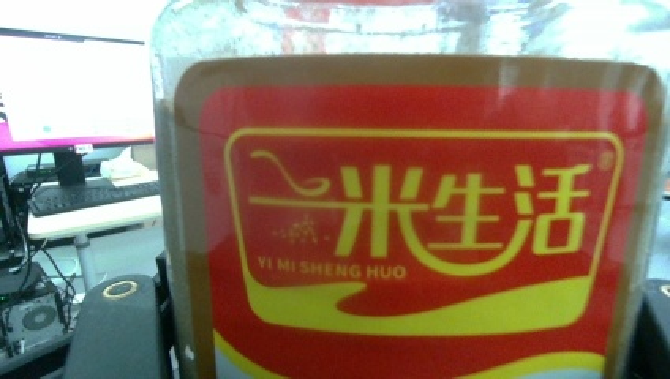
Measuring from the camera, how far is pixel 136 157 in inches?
56.18

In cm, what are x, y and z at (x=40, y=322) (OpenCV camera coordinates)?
(-97.9, 44.1, 112.9)

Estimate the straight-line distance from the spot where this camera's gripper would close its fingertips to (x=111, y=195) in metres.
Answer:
1.260

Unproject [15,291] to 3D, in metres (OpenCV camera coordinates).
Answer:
(-1.034, 0.328, 1.100)

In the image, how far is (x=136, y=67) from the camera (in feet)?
3.893

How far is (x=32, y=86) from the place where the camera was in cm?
103.1

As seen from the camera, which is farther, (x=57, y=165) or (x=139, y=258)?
(x=139, y=258)

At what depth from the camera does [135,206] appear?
1057 millimetres

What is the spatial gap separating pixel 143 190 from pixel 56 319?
0.523m

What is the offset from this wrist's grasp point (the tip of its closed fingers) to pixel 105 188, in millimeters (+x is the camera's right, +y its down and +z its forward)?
(-820, -12, 1085)

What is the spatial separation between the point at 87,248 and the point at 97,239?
0.061 meters

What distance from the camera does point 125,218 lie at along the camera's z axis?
0.965 metres

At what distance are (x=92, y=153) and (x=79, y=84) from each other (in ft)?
0.875

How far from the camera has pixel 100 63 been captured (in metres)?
1.122

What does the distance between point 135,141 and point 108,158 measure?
17.8 centimetres

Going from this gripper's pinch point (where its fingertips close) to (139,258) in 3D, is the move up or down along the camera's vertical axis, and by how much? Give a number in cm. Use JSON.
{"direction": "down", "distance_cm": 28.0}

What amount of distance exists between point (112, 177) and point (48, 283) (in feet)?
1.376

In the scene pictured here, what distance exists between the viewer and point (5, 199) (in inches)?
68.58

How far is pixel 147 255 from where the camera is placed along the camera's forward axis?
1.456m

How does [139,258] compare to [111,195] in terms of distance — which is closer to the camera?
[111,195]

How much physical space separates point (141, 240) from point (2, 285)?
429 mm

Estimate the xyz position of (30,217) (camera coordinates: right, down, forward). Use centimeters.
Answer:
(-86.0, 7.7, 96.0)

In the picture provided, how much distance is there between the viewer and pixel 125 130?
1.208 m
